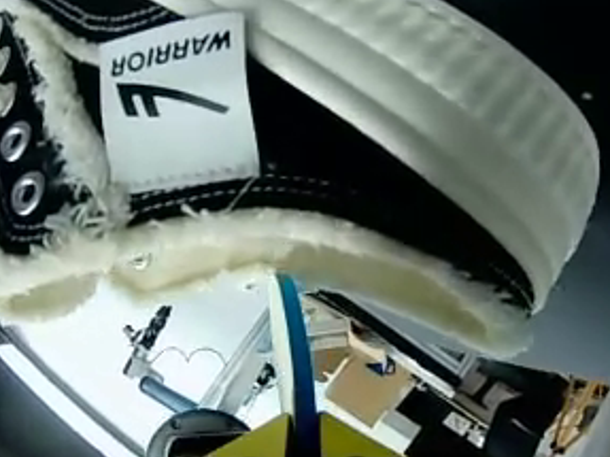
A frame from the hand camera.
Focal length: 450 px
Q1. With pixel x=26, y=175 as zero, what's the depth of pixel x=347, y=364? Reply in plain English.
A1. By about 163.7 centimetres.

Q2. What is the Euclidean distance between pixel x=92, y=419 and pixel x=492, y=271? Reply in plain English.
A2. Roughly 343.7 centimetres in a straight line.

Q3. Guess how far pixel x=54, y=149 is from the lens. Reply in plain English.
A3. That's 9.2 centimetres.

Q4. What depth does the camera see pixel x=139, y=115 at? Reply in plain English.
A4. Around 8.5 centimetres.

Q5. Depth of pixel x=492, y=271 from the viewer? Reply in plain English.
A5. Roughly 8.0 centimetres from the viewpoint.

